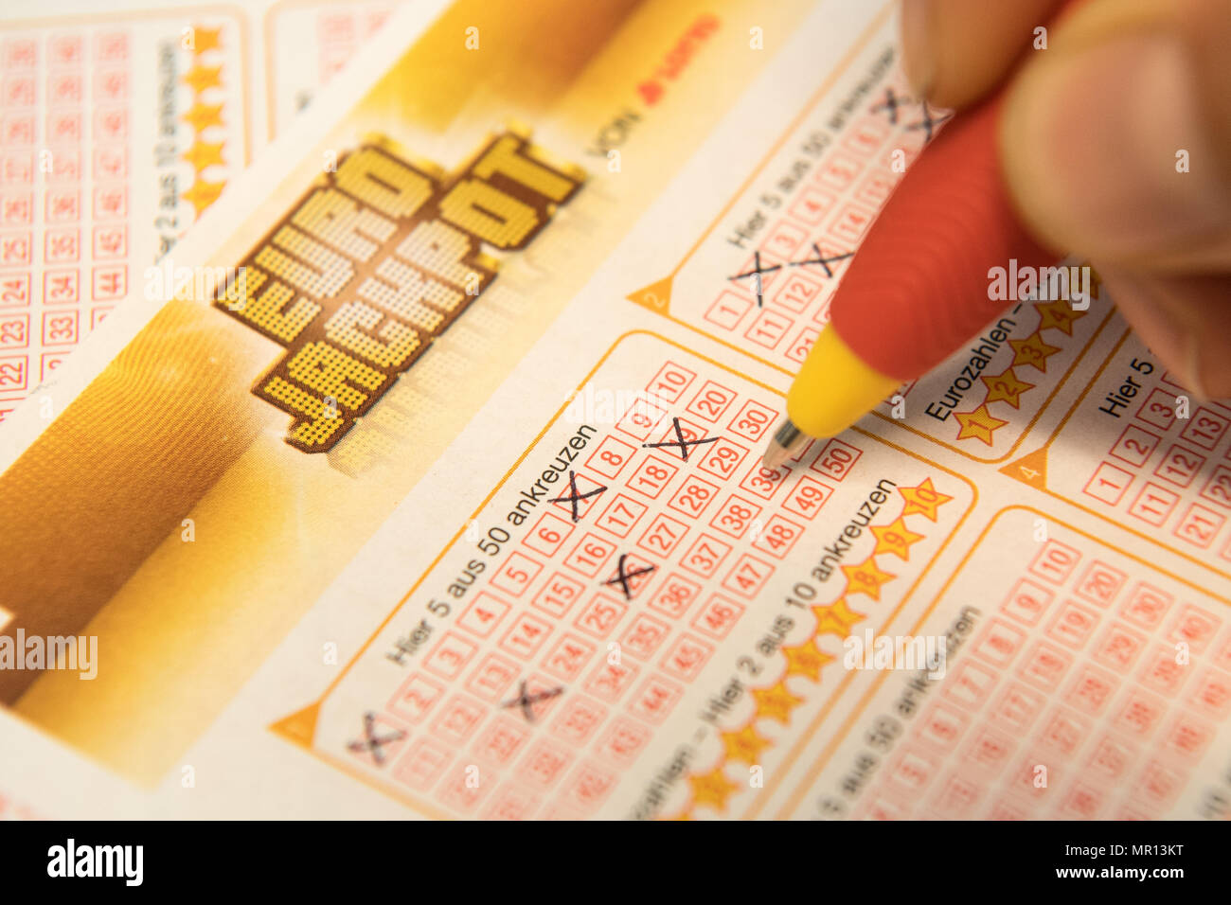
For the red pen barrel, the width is 0.010 m.
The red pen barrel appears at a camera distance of 0.107 m.
